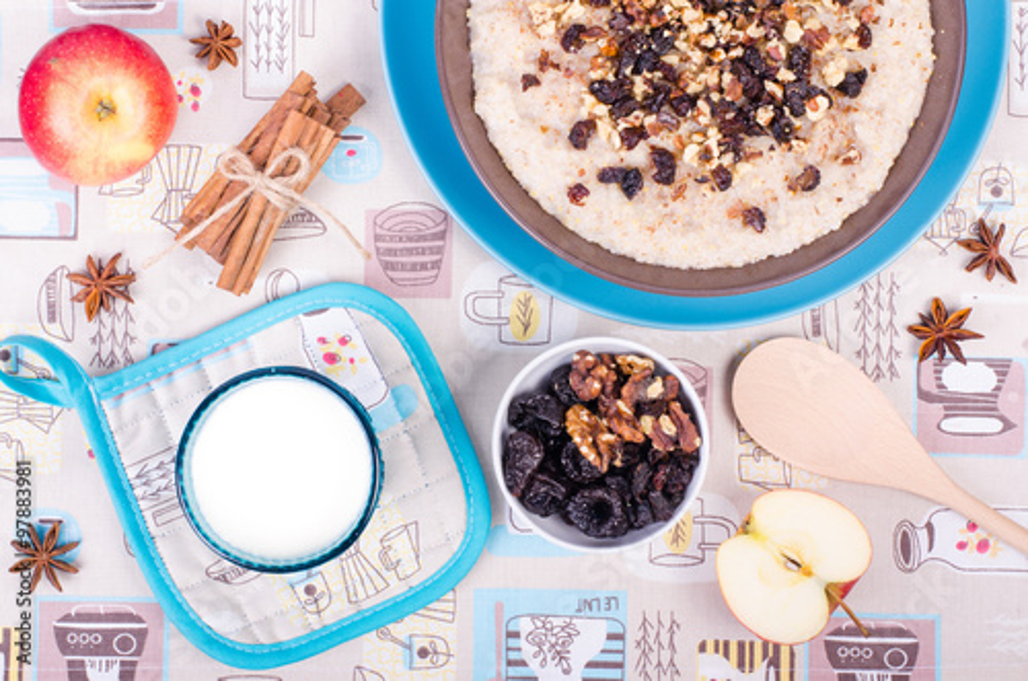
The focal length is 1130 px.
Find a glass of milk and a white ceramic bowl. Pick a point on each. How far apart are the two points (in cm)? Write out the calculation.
Glass of milk: at (278, 470), depth ≈ 48.1 cm
White ceramic bowl: at (537, 383), depth ≈ 52.0 cm
Difference across the image ≈ 11.7 cm
Depth difference = 52.0 − 48.1 = 3.9 cm
Straight-line distance = √(difference across the image² + depth difference²) = √(11.7² + 3.9²) = 12.3 cm
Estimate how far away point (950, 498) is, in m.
0.535
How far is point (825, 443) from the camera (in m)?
0.536
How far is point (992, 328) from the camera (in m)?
0.548
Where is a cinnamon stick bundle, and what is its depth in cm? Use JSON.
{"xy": [255, 206], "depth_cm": 52.4}
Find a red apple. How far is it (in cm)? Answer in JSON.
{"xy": [97, 105], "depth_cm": 51.1}
